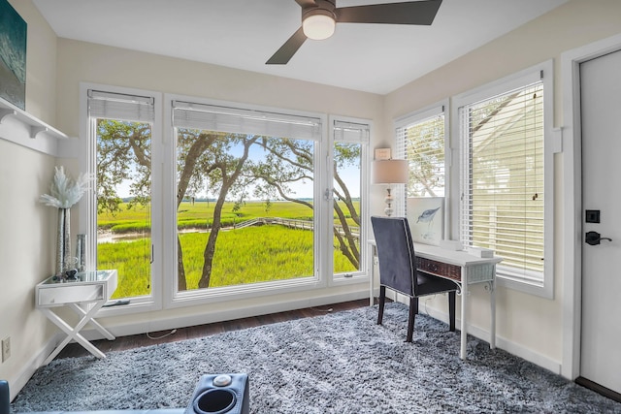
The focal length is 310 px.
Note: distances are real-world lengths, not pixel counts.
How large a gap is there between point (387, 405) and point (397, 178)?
2147mm

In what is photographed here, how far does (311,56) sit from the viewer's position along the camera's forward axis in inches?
114

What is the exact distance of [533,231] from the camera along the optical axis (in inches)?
92.4

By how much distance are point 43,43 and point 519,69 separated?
3600 mm

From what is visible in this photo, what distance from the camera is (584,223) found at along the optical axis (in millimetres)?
2064

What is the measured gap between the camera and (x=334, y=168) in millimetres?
3732

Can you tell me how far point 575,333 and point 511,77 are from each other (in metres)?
1.91

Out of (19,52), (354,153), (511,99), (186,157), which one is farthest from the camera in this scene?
(354,153)

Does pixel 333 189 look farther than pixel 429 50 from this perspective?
Yes

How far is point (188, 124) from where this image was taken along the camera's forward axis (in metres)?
2.97

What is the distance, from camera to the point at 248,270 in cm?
342

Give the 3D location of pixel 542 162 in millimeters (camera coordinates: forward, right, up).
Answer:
(2262, 1696, 326)

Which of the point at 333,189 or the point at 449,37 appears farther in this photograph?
the point at 333,189

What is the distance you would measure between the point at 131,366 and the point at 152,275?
831 mm

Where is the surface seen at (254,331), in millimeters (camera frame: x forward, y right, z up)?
(2846, -512, -1140)

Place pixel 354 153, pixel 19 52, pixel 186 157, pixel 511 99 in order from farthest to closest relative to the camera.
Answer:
pixel 354 153 > pixel 186 157 > pixel 511 99 > pixel 19 52

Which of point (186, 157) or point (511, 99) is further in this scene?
point (186, 157)

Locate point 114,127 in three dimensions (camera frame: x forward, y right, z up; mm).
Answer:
(2797, -1764, 718)

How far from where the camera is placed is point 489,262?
94.4 inches

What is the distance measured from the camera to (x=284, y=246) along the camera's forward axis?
3.61 metres

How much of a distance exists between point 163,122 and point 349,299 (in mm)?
2773

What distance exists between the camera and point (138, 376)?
2.10 m

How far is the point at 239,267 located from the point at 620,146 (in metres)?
3.22
